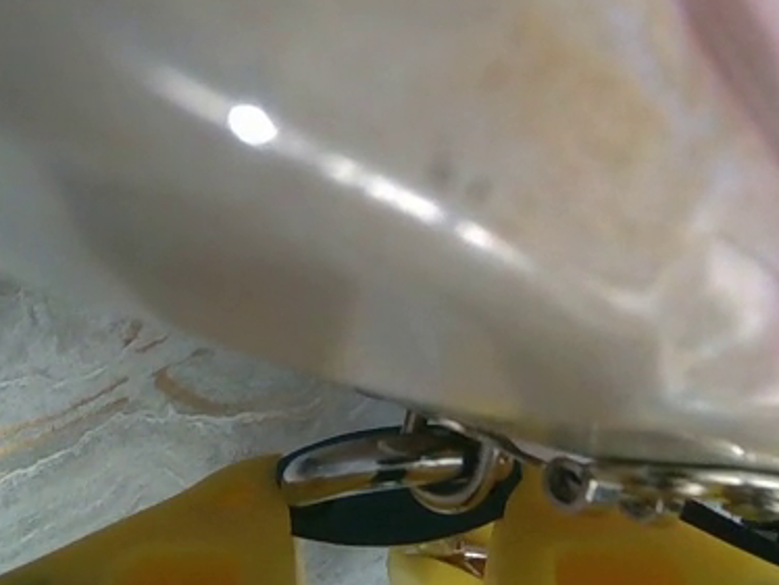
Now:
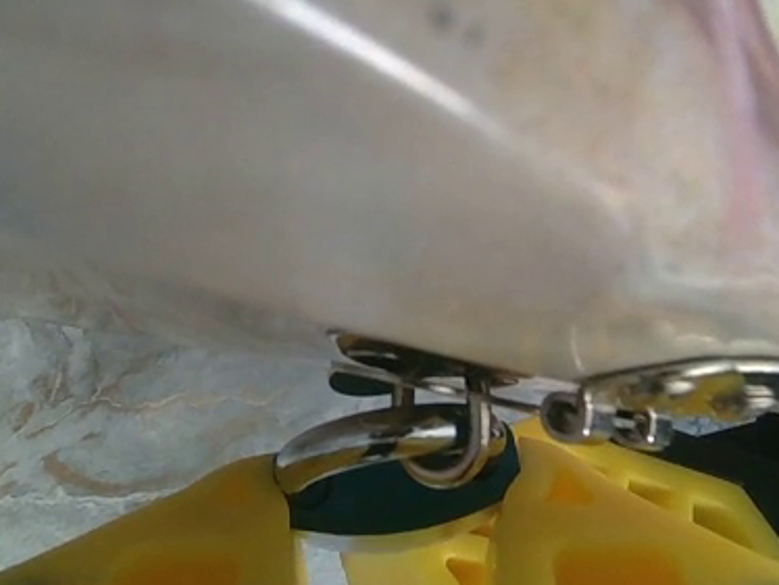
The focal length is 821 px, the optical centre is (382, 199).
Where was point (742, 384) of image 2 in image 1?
moved
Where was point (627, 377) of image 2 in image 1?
moved
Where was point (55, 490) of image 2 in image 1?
[165, 407]
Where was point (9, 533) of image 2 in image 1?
[121, 452]
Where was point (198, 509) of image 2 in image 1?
on the gripper
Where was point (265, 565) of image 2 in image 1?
on the gripper
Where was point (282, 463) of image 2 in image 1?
on the gripper
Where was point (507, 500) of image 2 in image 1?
on the gripper
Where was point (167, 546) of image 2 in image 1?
on the gripper
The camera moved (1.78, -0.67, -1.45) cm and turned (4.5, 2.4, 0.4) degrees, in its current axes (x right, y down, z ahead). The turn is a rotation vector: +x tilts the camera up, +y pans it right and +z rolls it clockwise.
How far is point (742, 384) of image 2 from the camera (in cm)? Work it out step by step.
In image 1: it moved, so can't triangulate
Depth by eye: about 7.9 cm
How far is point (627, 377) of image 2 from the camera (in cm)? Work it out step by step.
In image 1: it moved, so can't triangulate
Depth by eye: about 7.8 cm
